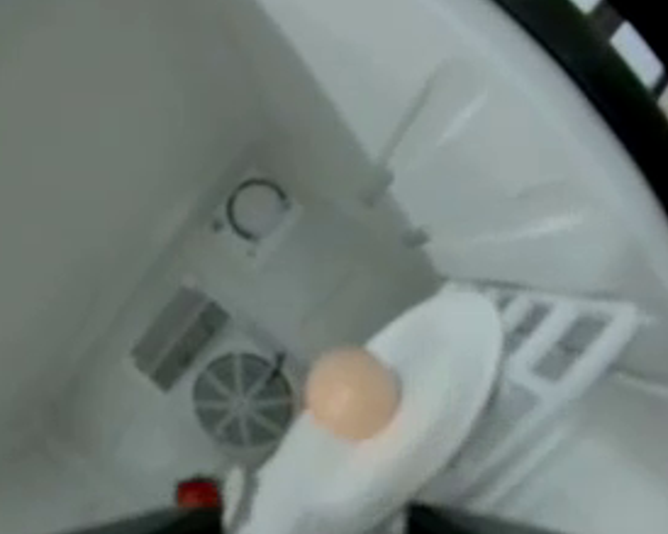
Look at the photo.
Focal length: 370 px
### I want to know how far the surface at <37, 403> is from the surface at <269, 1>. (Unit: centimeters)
32.9

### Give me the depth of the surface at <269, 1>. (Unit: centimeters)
10.8

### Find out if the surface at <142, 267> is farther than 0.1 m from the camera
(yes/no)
yes

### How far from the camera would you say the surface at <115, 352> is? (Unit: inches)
10.5

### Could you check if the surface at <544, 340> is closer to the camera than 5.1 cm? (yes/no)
no

